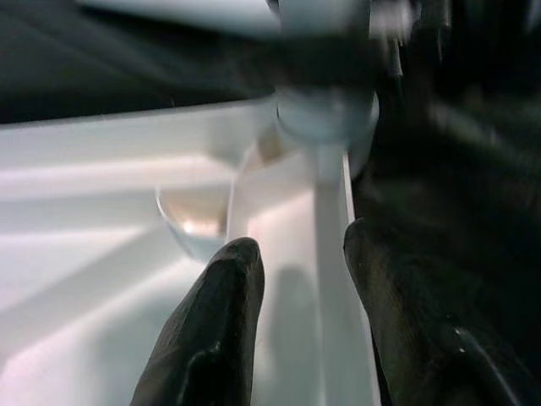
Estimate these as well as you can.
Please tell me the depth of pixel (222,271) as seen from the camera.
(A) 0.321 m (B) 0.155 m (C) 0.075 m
C
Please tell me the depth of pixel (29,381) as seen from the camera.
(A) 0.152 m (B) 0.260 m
A
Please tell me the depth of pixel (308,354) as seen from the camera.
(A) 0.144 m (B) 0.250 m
A
